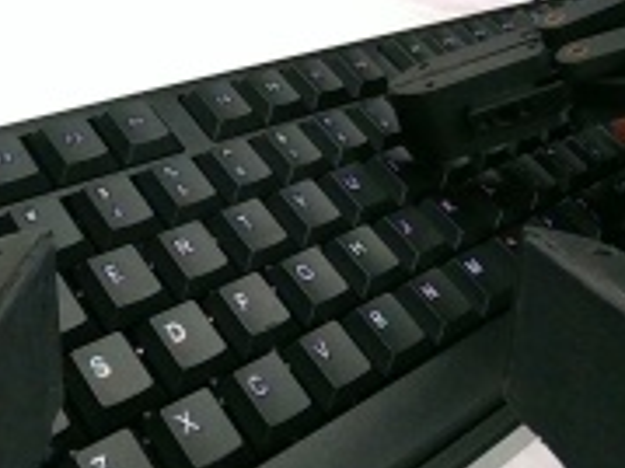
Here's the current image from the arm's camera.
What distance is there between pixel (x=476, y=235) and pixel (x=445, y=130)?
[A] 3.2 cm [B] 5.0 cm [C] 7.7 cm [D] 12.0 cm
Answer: [A]
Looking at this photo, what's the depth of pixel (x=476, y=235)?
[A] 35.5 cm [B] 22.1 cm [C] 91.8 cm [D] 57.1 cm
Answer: [B]
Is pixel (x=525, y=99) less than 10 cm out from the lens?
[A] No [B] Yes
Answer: [A]
